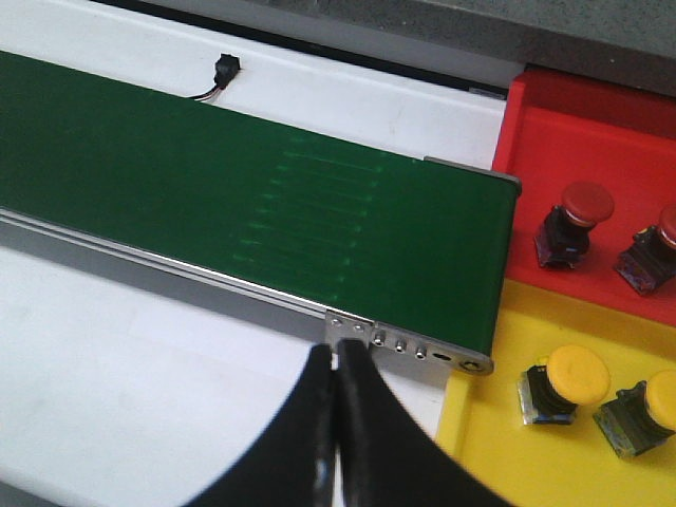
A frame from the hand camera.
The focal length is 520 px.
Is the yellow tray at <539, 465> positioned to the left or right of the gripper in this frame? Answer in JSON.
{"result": "right"}
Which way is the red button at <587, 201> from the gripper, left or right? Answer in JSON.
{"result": "right"}
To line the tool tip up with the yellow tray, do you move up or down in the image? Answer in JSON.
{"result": "down"}
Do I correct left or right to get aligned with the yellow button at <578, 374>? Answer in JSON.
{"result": "right"}
